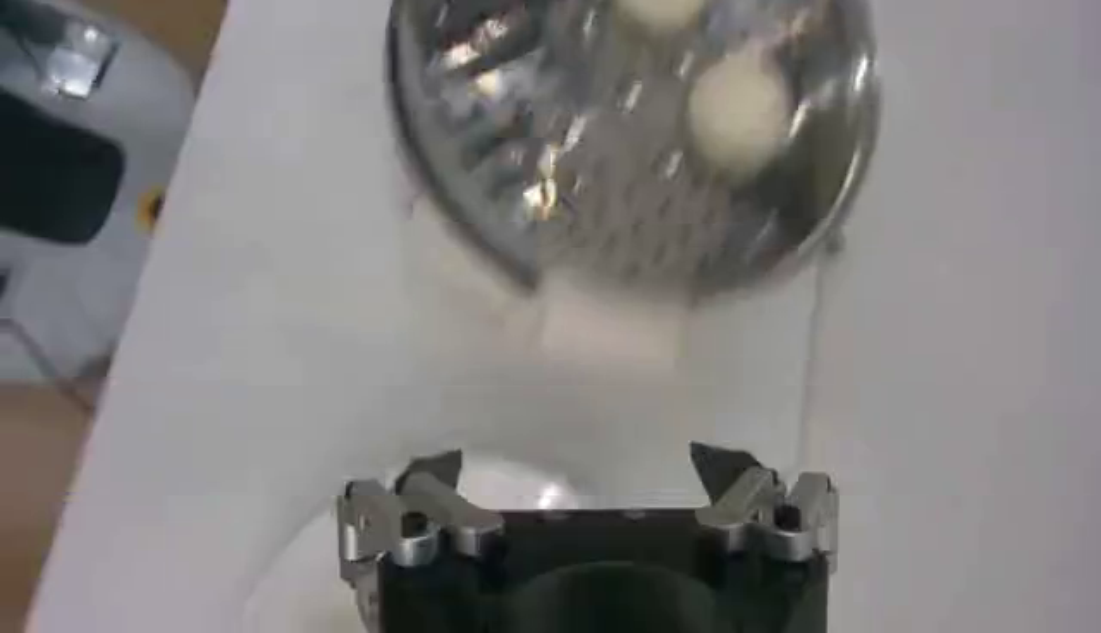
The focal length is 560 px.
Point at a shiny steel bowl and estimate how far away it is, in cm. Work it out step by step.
Pixel: (568, 190)
Opposite edges: (406, 151), (871, 151)
Span in the image = 871 - 406 = 465 px
Actual span ~ 27.4 cm
Depth = focal length * actual span / span in the image = 560 * 27.4 / 465 = 33.0 cm
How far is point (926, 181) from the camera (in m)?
0.515
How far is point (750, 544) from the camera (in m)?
0.128
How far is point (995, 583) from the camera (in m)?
0.381
